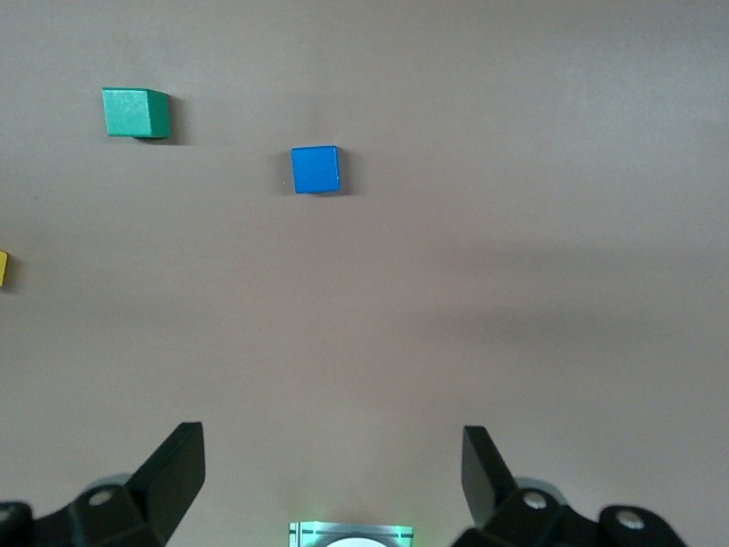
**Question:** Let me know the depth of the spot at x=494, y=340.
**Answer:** Roughly 0.604 m

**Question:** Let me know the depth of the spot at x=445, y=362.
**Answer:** Roughly 0.612 m

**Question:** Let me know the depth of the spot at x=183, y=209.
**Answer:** Roughly 0.548 m

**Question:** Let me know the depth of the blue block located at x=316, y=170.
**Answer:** Roughly 0.490 m

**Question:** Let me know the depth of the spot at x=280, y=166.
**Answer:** Roughly 0.536 m

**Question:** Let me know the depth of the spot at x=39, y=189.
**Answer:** Roughly 0.539 m

